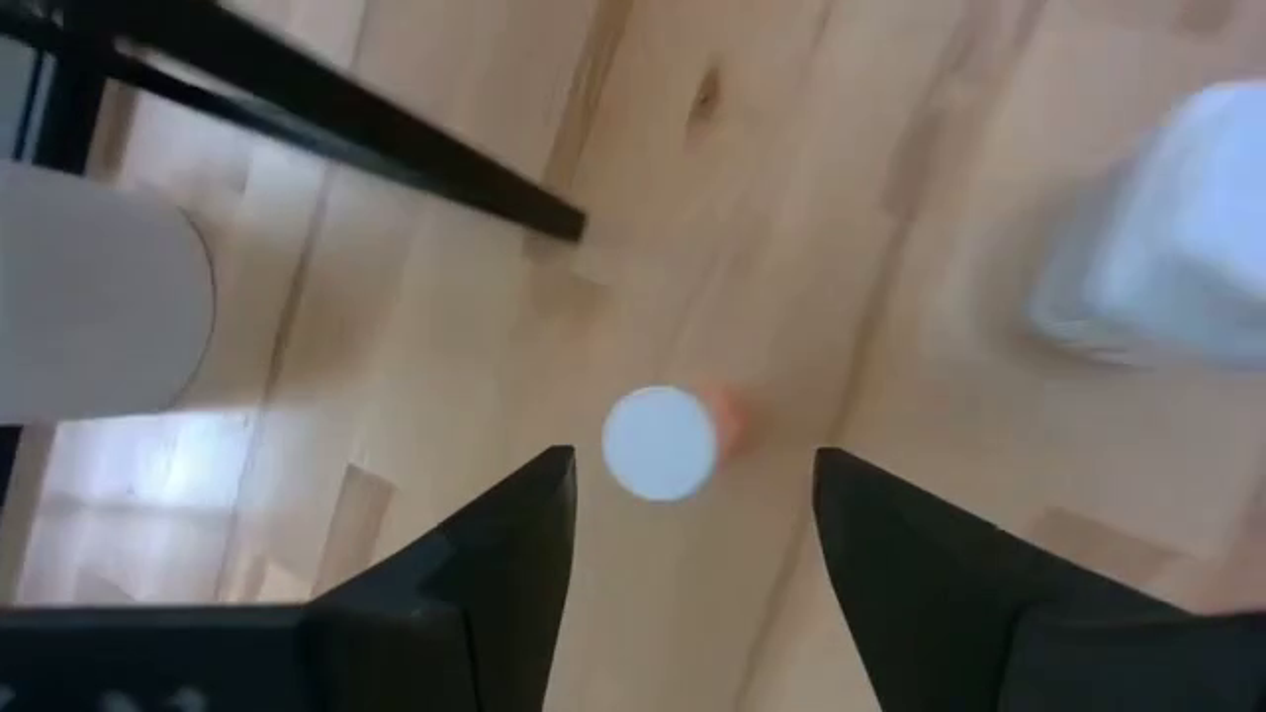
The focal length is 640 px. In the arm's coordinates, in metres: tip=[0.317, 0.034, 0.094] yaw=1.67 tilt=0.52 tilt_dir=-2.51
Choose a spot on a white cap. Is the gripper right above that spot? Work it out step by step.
White cap: pixel (661, 428)
Where the gripper would land: (756, 449)
Offset right in the picture ≈ -0.015 m
Offset up in the picture ≈ 0.008 m
Picture right, in the arm's axes = (cos(yaw), sin(yaw)) = (cos(1.67), sin(1.67)) = (-0.099, 0.995)
Picture up, in the arm's axes = (-sin(yaw), cos(yaw)) = (-0.995, -0.099)
Move = offset right · picture right + offset up · picture up = -0.015 · (-0.099, 0.995) + 0.008 · (-0.995, -0.099) = (-0.006, -0.016) m
New position = tip + move = (0.317, 0.034) + (-0.006, -0.016) = (0.311, 0.018) m
Length of the move = √((-0.006)² + (-0.016)²) = 0.017 m
Lined up (within 0.02 m)? 0.017 < 0.02, so yes
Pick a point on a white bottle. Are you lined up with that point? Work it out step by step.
White bottle: pixel (1150, 297)
Where the gripper would land: (756, 449)
Offset right in the picture ≈ 0.074 m
Offset up in the picture ≈ 0.029 m
Picture right, in the arm's axes = (cos(yaw), sin(yaw)) = (cos(1.67), sin(1.67)) = (-0.099, 0.995)
Picture up, in the arm's axes = (-sin(yaw), cos(yaw)) = (-0.995, -0.099)
Move = offset right · picture right + offset up · picture up = 0.074 · (-0.099, 0.995) + 0.029 · (-0.995, -0.099) = (-0.036, 0.071) m
New position = tip + move = (0.317, 0.034) + (-0.036, 0.071) = (0.281, 0.105) m
Length of the move = √((-0.036)² + 0.071²) = 0.080 m
Lined up (within 0.02 m)? 0.080 ≥ 0.02, so no
